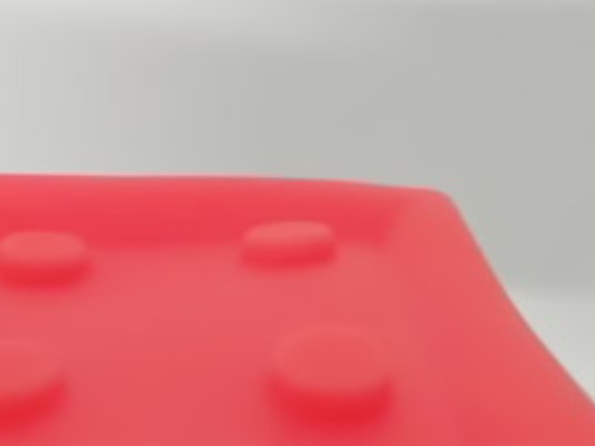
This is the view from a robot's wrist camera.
1. closer one? pixel (145, 249) / pixel (587, 65)
Pixel (145, 249)
2. closer one? pixel (94, 47) / pixel (336, 211)
Pixel (336, 211)
3. what is distance of pixel (380, 107) to the camera
Answer in m.
Approx. 0.214 m
